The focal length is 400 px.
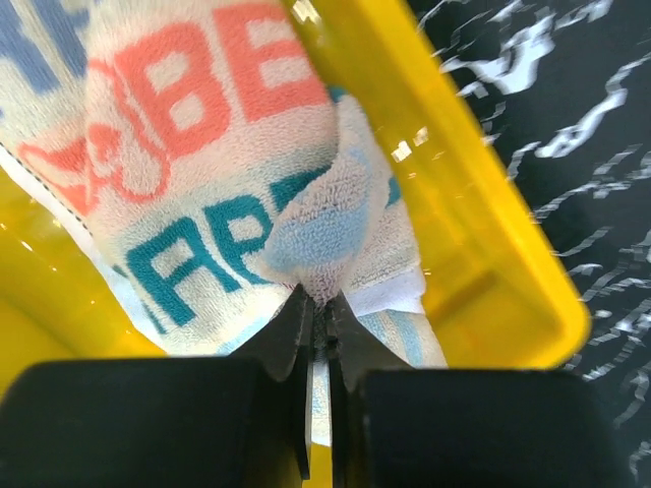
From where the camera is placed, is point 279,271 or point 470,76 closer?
point 279,271

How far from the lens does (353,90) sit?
0.201 meters

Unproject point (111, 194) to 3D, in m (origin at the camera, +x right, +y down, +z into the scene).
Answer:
(-0.080, -0.020, 0.146)

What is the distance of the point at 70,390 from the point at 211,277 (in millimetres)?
129

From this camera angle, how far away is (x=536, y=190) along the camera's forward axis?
22.7cm

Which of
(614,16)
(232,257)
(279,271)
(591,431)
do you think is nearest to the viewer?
(591,431)

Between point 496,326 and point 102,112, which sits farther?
point 496,326

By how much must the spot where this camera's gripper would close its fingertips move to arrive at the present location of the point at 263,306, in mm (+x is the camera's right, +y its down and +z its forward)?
(-23, 4, 9)

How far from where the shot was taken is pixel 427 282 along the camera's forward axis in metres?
0.239

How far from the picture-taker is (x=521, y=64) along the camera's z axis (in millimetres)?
203

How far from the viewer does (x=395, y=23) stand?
0.465 ft

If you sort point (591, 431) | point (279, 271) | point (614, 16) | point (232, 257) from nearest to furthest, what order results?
point (591, 431) < point (279, 271) < point (232, 257) < point (614, 16)

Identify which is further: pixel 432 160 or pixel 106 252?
pixel 432 160

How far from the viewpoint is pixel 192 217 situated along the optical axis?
0.152 metres

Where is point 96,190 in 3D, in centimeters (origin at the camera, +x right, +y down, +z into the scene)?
(-8.6, -2.1, 14.7)

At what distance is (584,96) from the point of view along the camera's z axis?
0.694ft

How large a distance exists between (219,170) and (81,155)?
5.5cm

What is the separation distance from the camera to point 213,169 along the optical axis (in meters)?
0.148

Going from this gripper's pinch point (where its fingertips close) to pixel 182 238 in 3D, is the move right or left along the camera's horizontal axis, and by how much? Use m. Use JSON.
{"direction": "left", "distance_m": 0.055}

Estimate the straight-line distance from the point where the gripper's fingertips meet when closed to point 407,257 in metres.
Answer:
0.040

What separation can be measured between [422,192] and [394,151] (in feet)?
0.093

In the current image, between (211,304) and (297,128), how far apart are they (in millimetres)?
78

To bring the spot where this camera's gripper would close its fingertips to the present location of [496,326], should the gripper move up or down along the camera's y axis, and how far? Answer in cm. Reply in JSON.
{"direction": "down", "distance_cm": 2.4}

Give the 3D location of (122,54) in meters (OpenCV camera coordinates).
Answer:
(-0.073, -0.069, 0.140)

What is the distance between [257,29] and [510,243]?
0.448ft

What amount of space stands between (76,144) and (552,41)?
8.95 inches

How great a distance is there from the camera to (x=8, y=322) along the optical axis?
197 millimetres
